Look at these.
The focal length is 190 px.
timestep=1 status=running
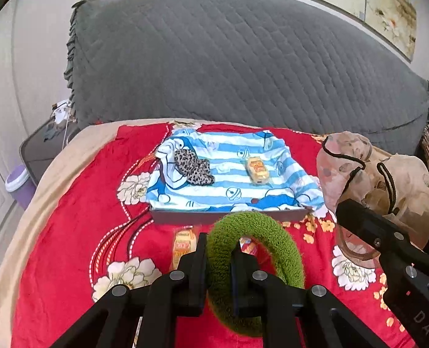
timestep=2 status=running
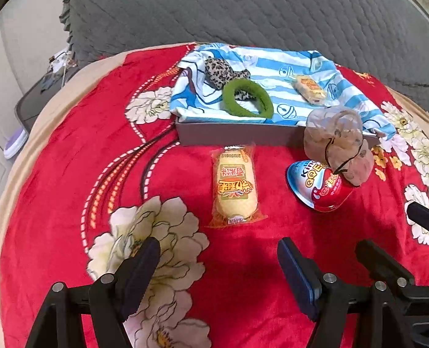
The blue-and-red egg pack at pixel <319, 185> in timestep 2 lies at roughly 17.3 cm from the camera.
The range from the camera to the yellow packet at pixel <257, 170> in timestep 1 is 44.3 cm.
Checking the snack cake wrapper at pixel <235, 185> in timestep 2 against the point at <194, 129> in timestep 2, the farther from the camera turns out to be the point at <194, 129> in timestep 2.
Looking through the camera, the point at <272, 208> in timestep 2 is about 19.2 cm away.
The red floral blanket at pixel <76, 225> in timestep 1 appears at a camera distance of 30.6 cm.
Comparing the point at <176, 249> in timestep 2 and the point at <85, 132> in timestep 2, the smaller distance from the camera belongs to the point at <176, 249> in timestep 2.
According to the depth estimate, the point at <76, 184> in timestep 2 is 19.4 cm from the camera.
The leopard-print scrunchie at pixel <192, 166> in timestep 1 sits 42.7 cm from the camera.
